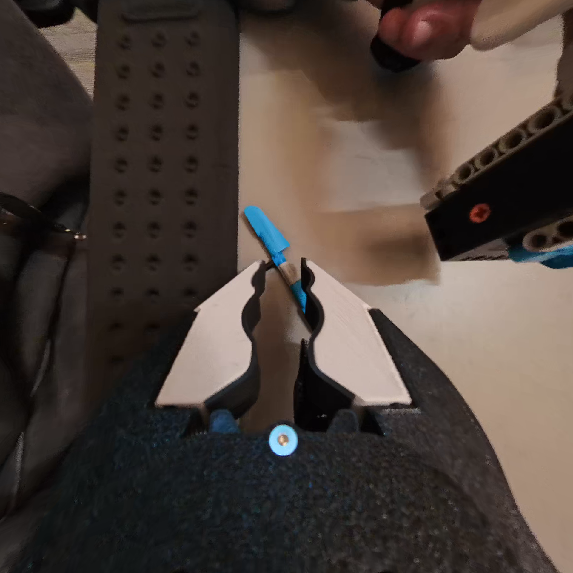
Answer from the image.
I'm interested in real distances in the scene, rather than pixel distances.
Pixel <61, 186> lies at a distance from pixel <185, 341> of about 195 millimeters.
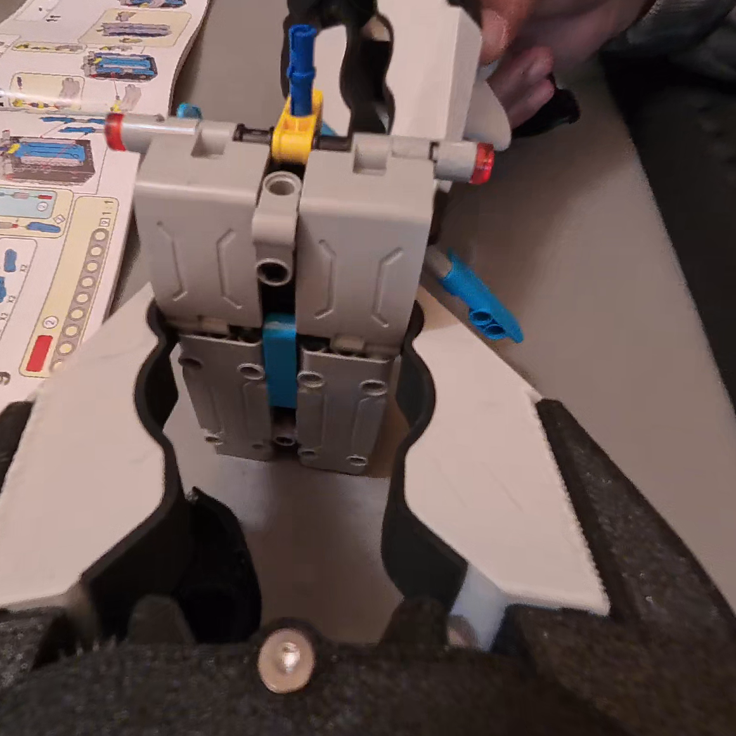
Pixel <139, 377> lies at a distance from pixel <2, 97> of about 271 millimeters.
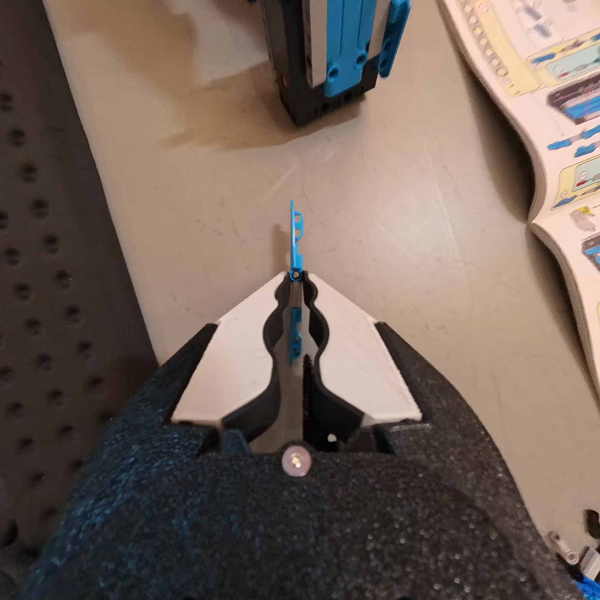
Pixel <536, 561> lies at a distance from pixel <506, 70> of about 238 millimeters.
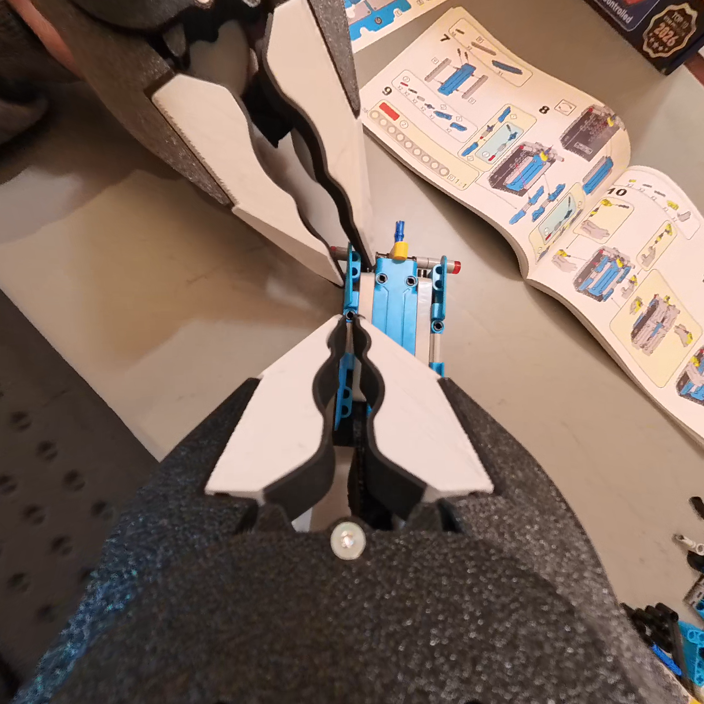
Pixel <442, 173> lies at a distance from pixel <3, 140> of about 269 millimeters.
